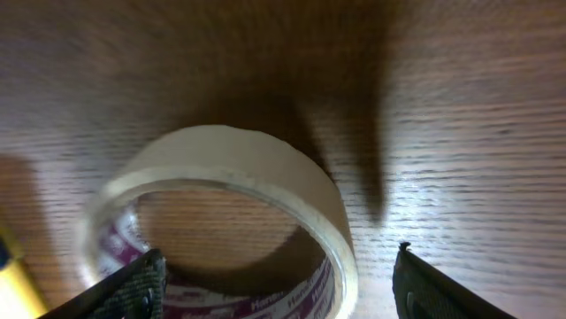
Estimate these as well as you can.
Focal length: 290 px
Operator: Poking the yellow highlighter at (22, 304) so it moves away from the image's vertical centre line: right or left side?
Robot: right
Operator: If the photo is rotated 180 degrees, on which side of the yellow highlighter at (22, 304) does the white tape roll at (226, 158) appear, left or right?
Robot: left
Operator: Would the white tape roll at (226, 158) need a longer hook than the yellow highlighter at (22, 304) to pull it in to the camera?
Robot: no
